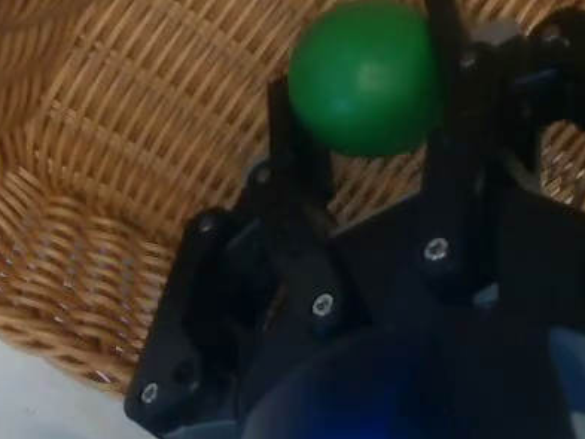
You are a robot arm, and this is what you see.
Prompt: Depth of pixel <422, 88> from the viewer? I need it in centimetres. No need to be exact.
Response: 21 centimetres

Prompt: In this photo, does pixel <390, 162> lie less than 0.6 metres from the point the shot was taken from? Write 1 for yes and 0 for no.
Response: 1

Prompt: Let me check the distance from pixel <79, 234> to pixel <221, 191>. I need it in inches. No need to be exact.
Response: 2 inches

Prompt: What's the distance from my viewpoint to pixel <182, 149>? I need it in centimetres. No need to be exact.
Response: 31 centimetres

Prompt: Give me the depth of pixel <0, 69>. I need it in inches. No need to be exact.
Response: 11 inches

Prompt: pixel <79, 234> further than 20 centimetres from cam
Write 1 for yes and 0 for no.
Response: 1

